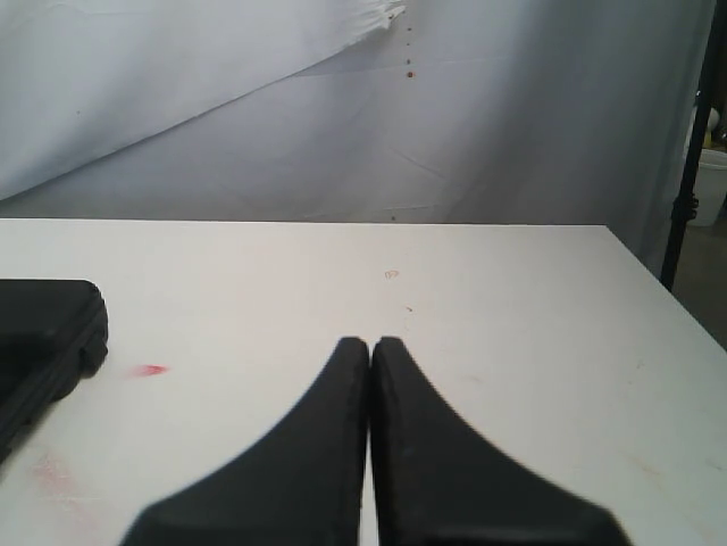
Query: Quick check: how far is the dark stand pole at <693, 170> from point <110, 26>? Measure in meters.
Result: 0.952
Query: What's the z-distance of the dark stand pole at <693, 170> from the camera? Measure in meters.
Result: 0.925
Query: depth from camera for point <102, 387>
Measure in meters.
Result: 0.427
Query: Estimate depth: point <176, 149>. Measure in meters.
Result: 0.957
